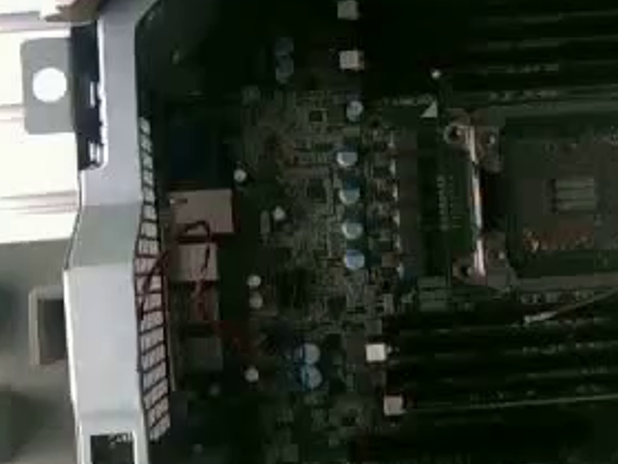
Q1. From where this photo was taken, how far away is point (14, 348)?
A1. 37.0 cm

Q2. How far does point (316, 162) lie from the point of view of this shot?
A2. 35.8 cm

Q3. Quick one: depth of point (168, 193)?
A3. 33.2 cm

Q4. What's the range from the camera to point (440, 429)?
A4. 35.1 cm

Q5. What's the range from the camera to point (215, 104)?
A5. 36.0 cm

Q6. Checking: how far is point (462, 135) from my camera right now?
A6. 35.6 cm

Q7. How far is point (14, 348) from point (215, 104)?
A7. 13.2 cm

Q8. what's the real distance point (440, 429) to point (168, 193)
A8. 14.3 cm

